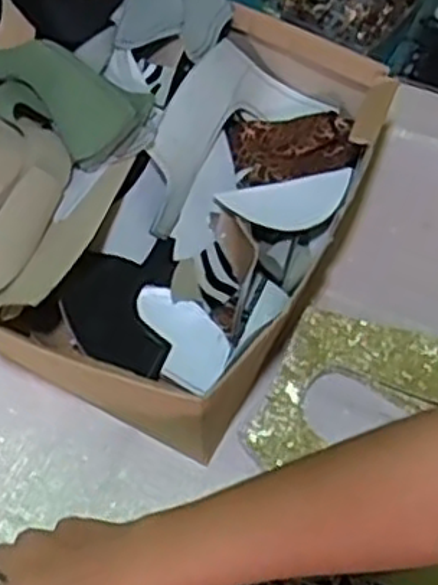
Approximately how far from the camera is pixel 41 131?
636 millimetres

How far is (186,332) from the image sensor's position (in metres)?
0.627

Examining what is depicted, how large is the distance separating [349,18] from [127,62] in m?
0.399

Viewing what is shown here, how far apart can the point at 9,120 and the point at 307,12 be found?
1.597 ft

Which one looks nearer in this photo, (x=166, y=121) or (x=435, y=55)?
(x=166, y=121)

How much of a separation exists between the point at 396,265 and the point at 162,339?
21.8cm

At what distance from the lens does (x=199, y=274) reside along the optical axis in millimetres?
667

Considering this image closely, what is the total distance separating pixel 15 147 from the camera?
612 millimetres

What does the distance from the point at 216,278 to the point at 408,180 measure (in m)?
0.204

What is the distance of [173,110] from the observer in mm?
651

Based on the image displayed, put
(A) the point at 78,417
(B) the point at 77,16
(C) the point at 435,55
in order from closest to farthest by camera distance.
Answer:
(A) the point at 78,417, (B) the point at 77,16, (C) the point at 435,55

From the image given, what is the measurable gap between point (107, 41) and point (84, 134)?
0.090 metres

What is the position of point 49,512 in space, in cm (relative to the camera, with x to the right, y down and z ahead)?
(-11.6, 14.8, 58.8)

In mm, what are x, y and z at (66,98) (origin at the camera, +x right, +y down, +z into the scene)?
(-122, -155, 650)

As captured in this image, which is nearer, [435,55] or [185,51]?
[185,51]

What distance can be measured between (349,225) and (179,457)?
0.810 ft

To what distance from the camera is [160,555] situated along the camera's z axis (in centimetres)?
46.1

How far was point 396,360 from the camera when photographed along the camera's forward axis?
63.4cm

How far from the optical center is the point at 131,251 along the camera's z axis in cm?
65.9

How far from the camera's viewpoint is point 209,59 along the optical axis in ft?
2.205

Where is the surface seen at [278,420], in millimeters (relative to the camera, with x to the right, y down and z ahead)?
(41, 88, 603)

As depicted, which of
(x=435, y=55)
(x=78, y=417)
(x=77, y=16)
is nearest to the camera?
(x=78, y=417)
